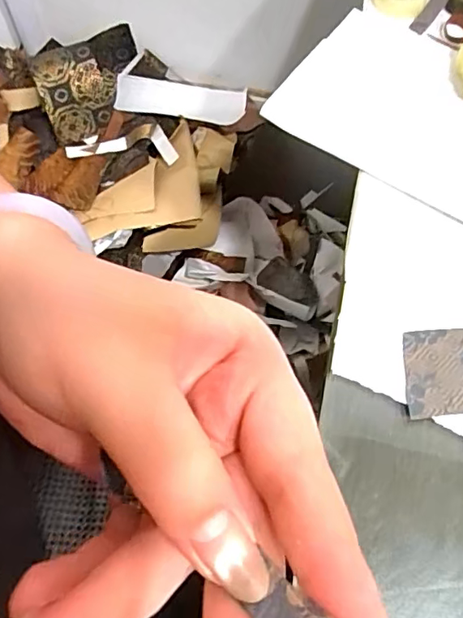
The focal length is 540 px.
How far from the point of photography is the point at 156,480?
0.128 metres

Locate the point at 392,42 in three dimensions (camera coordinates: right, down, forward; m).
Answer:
(0.120, -0.198, 0.388)

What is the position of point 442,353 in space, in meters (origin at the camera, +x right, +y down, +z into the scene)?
(0.115, 0.024, 0.299)

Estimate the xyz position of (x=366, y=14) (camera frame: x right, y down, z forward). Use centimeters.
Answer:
(10.1, -22.1, 39.0)

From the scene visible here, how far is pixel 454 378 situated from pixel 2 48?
30.63 inches

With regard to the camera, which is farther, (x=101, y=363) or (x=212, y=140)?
(x=212, y=140)

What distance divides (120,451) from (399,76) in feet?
1.152

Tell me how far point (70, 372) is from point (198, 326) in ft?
0.130

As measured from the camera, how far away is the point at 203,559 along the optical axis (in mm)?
129

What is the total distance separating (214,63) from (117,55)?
0.512ft

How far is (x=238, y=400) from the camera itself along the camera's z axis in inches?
6.07

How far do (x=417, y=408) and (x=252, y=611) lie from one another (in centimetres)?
18.9

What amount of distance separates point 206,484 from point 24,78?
0.821 m

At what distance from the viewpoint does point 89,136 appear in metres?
0.787

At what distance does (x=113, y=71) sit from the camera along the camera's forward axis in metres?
0.806

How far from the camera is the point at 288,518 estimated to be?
131 mm

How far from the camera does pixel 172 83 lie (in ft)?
2.637

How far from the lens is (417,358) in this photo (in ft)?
0.979

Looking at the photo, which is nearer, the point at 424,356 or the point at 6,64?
the point at 424,356

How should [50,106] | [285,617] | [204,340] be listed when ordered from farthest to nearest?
1. [50,106]
2. [204,340]
3. [285,617]

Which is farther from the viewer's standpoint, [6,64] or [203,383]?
[6,64]

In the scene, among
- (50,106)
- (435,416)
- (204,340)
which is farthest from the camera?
(50,106)

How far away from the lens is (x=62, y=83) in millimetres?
743
